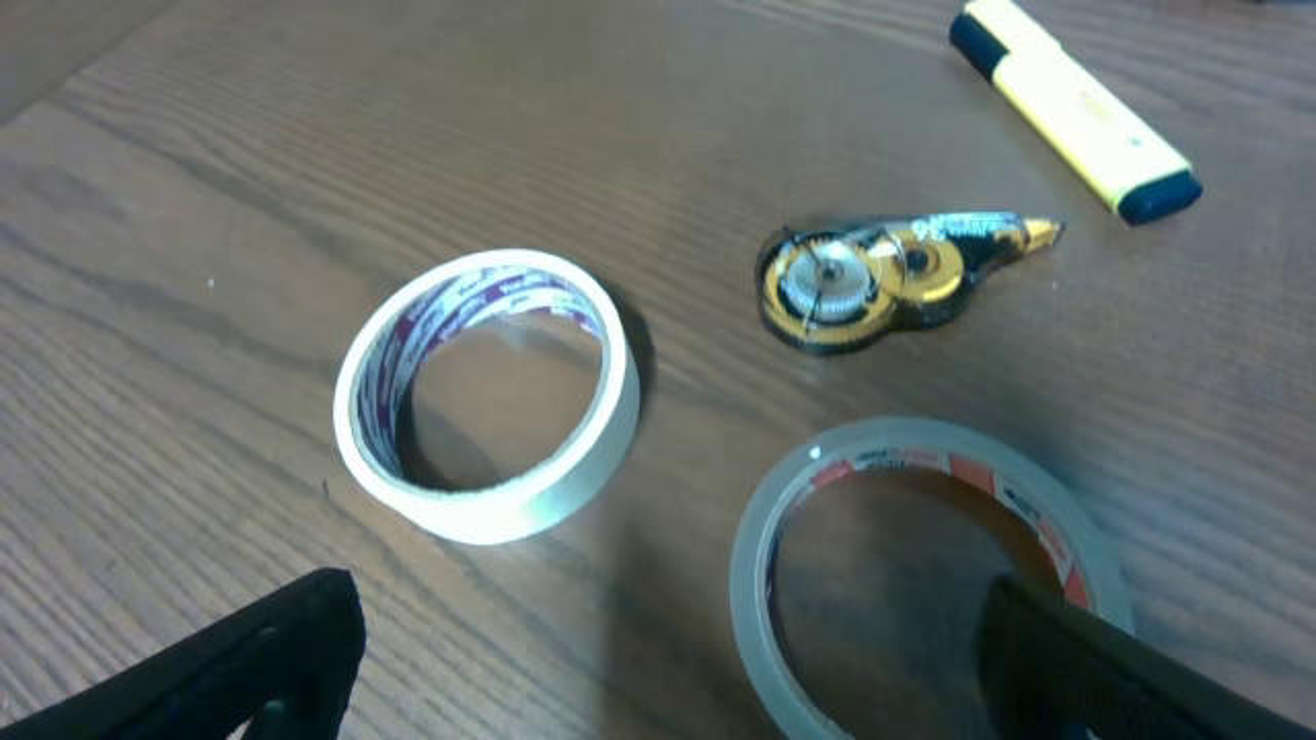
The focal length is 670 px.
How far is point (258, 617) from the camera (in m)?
0.076
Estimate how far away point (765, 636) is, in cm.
16.4
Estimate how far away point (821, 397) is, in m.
0.204
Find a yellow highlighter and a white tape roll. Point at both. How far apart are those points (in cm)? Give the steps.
Yellow highlighter: pixel (1125, 161), depth ≈ 21.8 cm
White tape roll: pixel (504, 280), depth ≈ 22.7 cm
Gap in the image plane ≈ 20.9 cm
Depth gap = 22.7 − 21.8 = 0.9 cm
Distance = √(gap in the image plane² + depth gap²) = √(20.9² + 0.9²) = 20.9 cm
